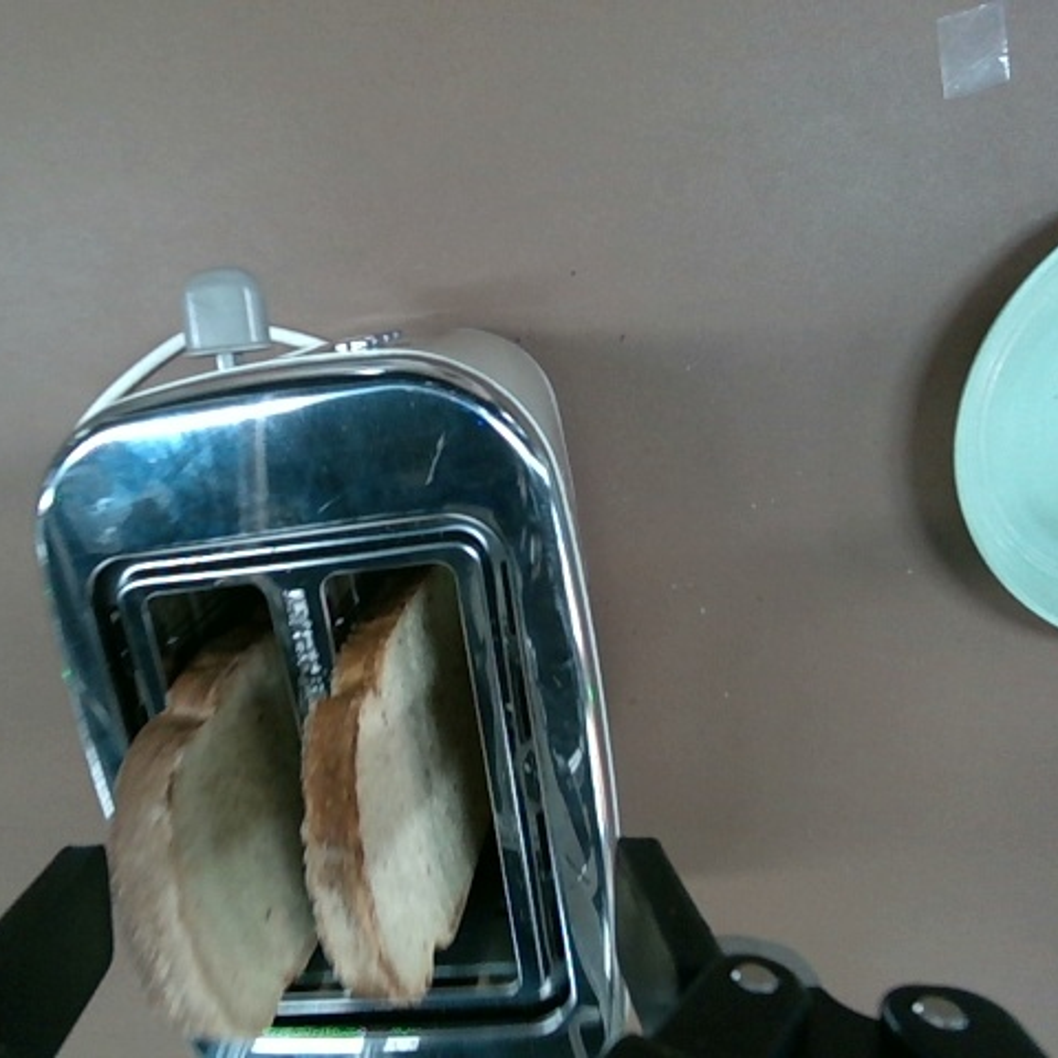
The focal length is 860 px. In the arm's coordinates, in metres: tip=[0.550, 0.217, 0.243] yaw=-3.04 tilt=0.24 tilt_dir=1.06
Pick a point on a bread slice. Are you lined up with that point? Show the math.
Bread slice: at (393, 750)
Going straight down, the gripper lands at: (420, 690)
Offset right in the picture ≈ -0.005 m
Offset up in the picture ≈ -0.010 m
Picture right, in the arm's axes = (cos(yaw), sin(yaw)) = (cos(-3.04), sin(-3.04)) = (-0.995, -0.101)
Picture up, in the arm's axes = (-sin(yaw), cos(yaw)) = (0.101, -0.995)
Move = offset right * picture right + offset up * picture up = -0.005 * (-0.995, -0.101) + (-0.010) * (0.101, -0.995) = (0.004, 0.010) m
New position = tip + move = (0.550, 0.217) + (0.004, 0.010) = (0.554, 0.227) m
Distance to move = sqrt(0.004^2 + 0.010^2) = 0.011 m
Lined up (within 0.02 m)? 0.011 < 0.02, so yes
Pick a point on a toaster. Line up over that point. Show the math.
Toaster: at (270, 483)
Going straight down, the gripper lands at: (420, 690)
Offset right in the picture ≈ -0.038 m
Offset up in the picture ≈ 0.057 m
Picture right, in the arm's axes = (cos(yaw), sin(yaw)) = (cos(-3.04), sin(-3.04)) = (-0.995, -0.101)
Picture up, in the arm's axes = (-sin(yaw), cos(yaw)) = (0.101, -0.995)
Move = offset right * picture right + offset up * picture up = -0.038 * (-0.995, -0.101) + 0.057 * (0.101, -0.995) = (0.044, -0.053) m
New position = tip + move = (0.550, 0.217) + (0.044, -0.053) = (0.594, 0.164) m
Distance to move = sqrt(0.044^2 + (-0.053)^2) = 0.069 m
Lined up before moving (within 0.02 m)? 0.069 >= 0.02, so no
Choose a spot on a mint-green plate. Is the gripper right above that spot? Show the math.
Mint-green plate: at (1039, 417)
Going straight down, the gripper lands at: (420, 690)
Offset right in the picture ≈ 0.237 m
Offset up in the picture ≈ 0.049 m
Picture right, in the arm's axes = (cos(yaw), sin(yaw)) = (cos(-3.04), sin(-3.04)) = (-0.995, -0.101)
Picture up, in the arm's axes = (-sin(yaw), cos(yaw)) = (0.101, -0.995)
Move = offset right * picture right + offset up * picture up = 0.237 * (-0.995, -0.101) + 0.049 * (0.101, -0.995) = (-0.231, -0.073) m
New position = tip + move = (0.550, 0.217) + (-0.231, -0.073) = (0.319, 0.144) m
Distance to move = sqrt((-0.231)^2 + (-0.073)^2) = 0.242 m
Lined up (within 0.02 m)? 0.242 >= 0.02, so no
